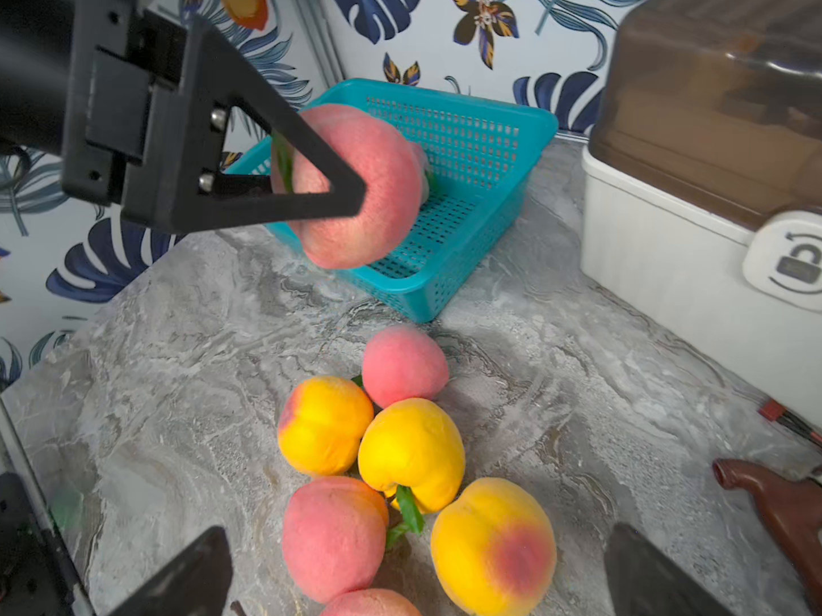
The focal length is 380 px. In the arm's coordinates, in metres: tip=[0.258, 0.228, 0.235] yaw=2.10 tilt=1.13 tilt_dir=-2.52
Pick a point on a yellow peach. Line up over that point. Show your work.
Yellow peach: pixel (493, 552)
Going straight down, the gripper lands at: (477, 604)
Error right in the picture ≈ 0.012 m
Error up in the picture ≈ 0.022 m
Picture right, in the arm's axes = (cos(yaw), sin(yaw)) = (cos(2.10), sin(2.10)) = (-0.505, 0.863)
Picture up, in the arm's axes = (-sin(yaw), cos(yaw)) = (-0.863, -0.505)
Move = error right × picture right + error up × picture up = 0.012 × (-0.505, 0.863) + 0.022 × (-0.863, -0.505) = (-0.025, -0.001) m
Goal = tip + move = (0.258, 0.228) + (-0.025, -0.001) = (0.233, 0.227) m
Length of the move = √((-0.025)² + (-0.001)²) = 0.025 m
Lined up before moving (within 0.02 m)? 0.025 ≥ 0.02, so no
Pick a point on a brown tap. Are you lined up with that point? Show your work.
Brown tap: pixel (813, 517)
Going straight down, the gripper lands at: (477, 604)
Error right in the picture ≈ 0.211 m
Error up in the picture ≈ 0.044 m
Picture right, in the arm's axes = (cos(yaw), sin(yaw)) = (cos(2.10), sin(2.10)) = (-0.505, 0.863)
Picture up, in the arm's axes = (-sin(yaw), cos(yaw)) = (-0.863, -0.505)
Move = error right × picture right + error up × picture up = 0.211 × (-0.505, 0.863) + 0.044 × (-0.863, -0.505) = (-0.145, 0.160) m
Goal = tip + move = (0.258, 0.228) + (-0.145, 0.160) = (0.113, 0.388) m
Length of the move = √((-0.145)² + 0.160²) = 0.216 m
Lined up (within 0.02 m)? 0.216 ≥ 0.02, so no
